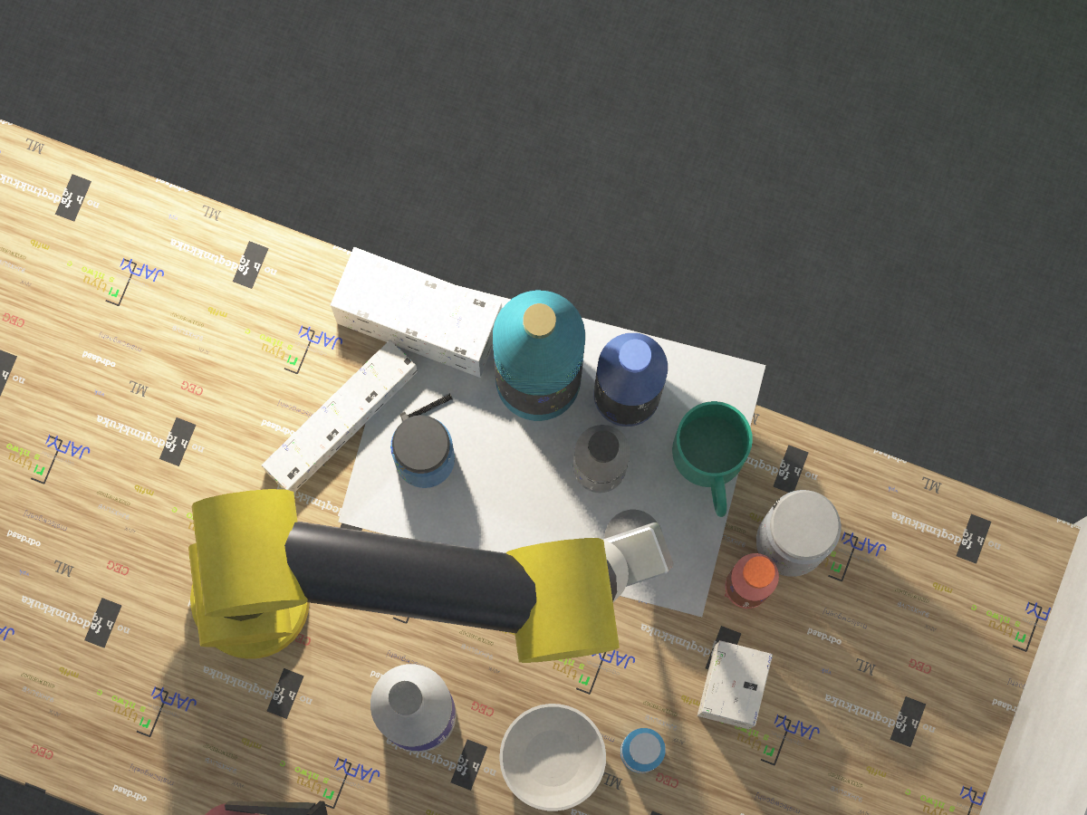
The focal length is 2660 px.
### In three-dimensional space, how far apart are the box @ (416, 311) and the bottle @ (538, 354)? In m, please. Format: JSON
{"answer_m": 0.23}

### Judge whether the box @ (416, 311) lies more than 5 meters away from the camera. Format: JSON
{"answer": false}

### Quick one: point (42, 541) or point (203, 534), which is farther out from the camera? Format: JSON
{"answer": "point (42, 541)"}

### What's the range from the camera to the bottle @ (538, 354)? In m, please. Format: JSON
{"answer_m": 2.47}

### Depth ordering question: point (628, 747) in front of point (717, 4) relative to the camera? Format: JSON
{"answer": true}

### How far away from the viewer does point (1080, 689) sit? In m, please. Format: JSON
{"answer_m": 2.38}

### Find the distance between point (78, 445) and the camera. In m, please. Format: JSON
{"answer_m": 2.73}

